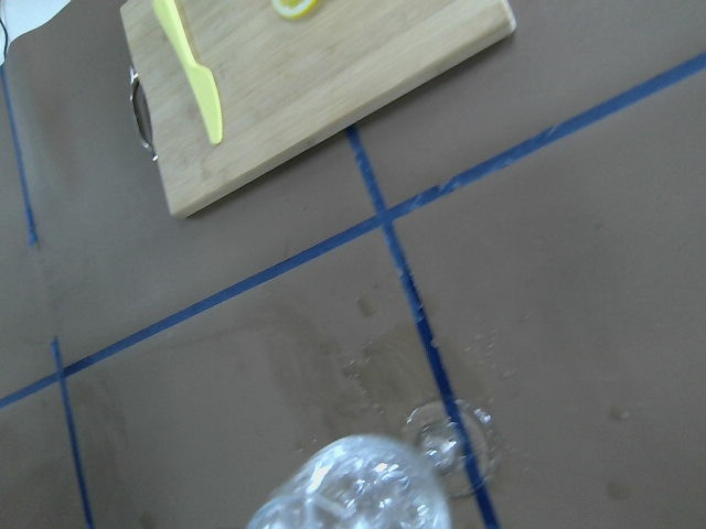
Input: whats closer to the camera the surface at x=571, y=216 or the surface at x=356, y=164
Output: surface at x=571, y=216
Input: whats closer to the camera the surface at x=661, y=71 or the surface at x=164, y=78
Output: surface at x=661, y=71
Input: The surface at x=516, y=117 is how far from the camera in centimetres?
Output: 36
Input: Let me know the depth of the surface at x=487, y=21. Answer in centimetres.
Output: 36
Input: Could you estimate how far the surface at x=558, y=274 is from the camera in centimetres?
Output: 35
Input: What distance is there between the surface at x=571, y=216 and the surface at x=516, y=117 in centimetres?
Output: 8
Input: I'd like to know the distance between the surface at x=487, y=21 and the surface at x=661, y=71. Answer in centimetres.
Output: 12
Input: Find the real distance, not the image one, between the surface at x=558, y=274 and the surface at x=164, y=78. Answer in centimetres.
Output: 40
